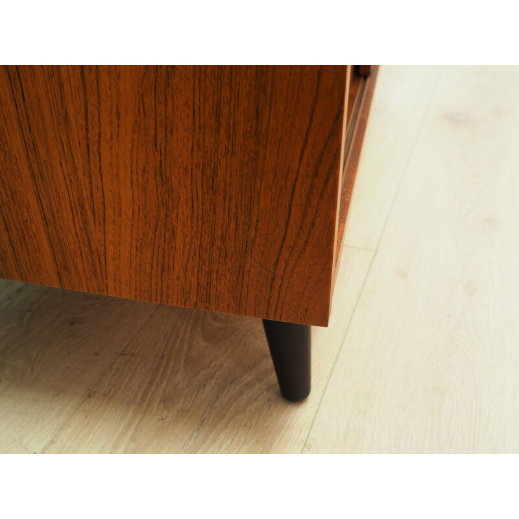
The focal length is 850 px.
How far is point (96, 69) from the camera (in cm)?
74.7
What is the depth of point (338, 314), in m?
1.071
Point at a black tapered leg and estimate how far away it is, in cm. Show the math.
Position in the image: (290, 357)
Edge pixels: (283, 322), (299, 400)
Apparent size = sqrt((299 - 283)**2 + (400 - 322)**2) = 80 px
Actual size ~ 8.5 cm
Distance from the camera = focal length * actual size / apparent size = 850 * 8.5 / 80 = 90.3 cm
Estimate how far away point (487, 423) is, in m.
0.938
